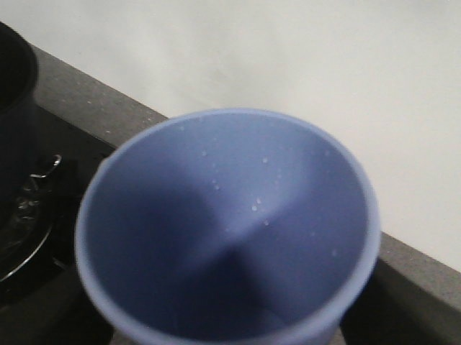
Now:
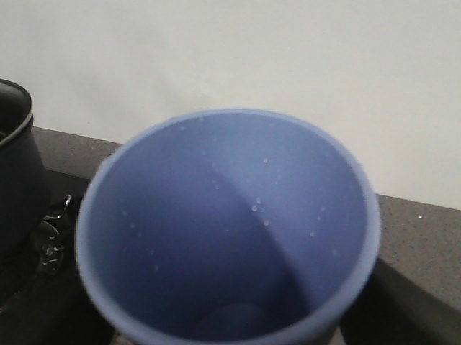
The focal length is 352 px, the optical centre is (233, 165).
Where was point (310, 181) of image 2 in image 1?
moved
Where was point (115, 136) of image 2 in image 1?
[107, 78]
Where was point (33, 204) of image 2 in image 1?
[23, 166]
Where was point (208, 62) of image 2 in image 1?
[232, 37]
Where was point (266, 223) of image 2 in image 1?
moved
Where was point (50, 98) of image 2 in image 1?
[41, 12]
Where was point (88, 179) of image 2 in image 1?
[72, 123]
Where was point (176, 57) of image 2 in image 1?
[199, 19]
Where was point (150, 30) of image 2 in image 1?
out of view
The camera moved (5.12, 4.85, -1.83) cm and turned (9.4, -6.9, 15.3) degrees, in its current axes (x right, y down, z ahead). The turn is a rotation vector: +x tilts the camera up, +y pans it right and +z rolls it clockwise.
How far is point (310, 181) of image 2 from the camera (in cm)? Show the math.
In image 1: it moved, so can't triangulate
Depth ~ 11.0 cm
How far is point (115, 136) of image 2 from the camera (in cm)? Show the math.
In image 1: (107, 78)
Lens distortion: small
Corrected for the turn = (107, 78) rotated by (-9.4, 6.9, -15.3) degrees = (145, 167)
Shift in y = 167 - 136 = 31 px
Pixels from centre = 167 - 165 = 2 px
Depth = (focal length * move down - pixels from centre * move ahead) / shift = (352 * 4.85 - 2 * (-1.83)) / 31 = (1707.2 - (-3.66)) / 31 = 1710.86 / 31 = 55.2 cm
